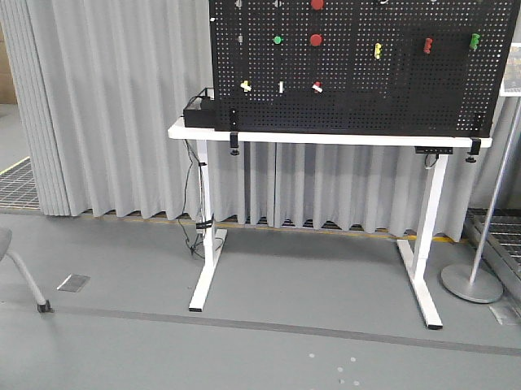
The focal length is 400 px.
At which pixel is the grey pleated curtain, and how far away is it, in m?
(107, 81), 2.220 m
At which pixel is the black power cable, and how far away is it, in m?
(192, 158), 2.280 m
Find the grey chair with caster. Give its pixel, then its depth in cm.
(6, 233), 160.5 cm
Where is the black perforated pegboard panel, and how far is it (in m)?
(360, 67), 1.376 m
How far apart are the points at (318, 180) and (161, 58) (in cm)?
108.7
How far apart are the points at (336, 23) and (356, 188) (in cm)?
116.7
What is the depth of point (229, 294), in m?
1.946
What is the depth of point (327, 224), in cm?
241.3
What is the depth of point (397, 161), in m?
2.195
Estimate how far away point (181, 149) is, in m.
2.363
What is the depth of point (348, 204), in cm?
230.4
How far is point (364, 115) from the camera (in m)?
1.445
